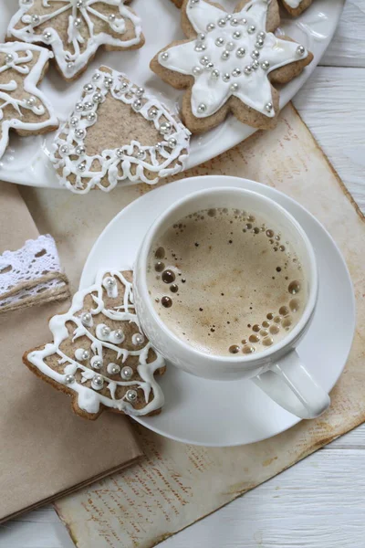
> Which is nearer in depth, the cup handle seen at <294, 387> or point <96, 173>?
In the comparison between the cup handle seen at <294, 387> and point <96, 173>, the closer to the camera is the cup handle seen at <294, 387>.
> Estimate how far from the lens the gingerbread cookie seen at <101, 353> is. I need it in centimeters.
From the lens, the gingerbread cookie seen at <101, 353> is about 57.6 cm away.
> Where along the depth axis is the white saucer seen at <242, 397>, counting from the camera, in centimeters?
The range from the camera to the white saucer seen at <242, 397> is 57.8 cm.
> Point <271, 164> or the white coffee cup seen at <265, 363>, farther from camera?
Of the pair point <271, 164> and the white coffee cup seen at <265, 363>, the one farther out is point <271, 164>.
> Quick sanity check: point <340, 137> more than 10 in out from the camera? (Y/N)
Y
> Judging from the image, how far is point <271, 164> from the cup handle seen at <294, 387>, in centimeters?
The distance from point <271, 164> to the cup handle seen at <294, 387> is 17.0 cm.
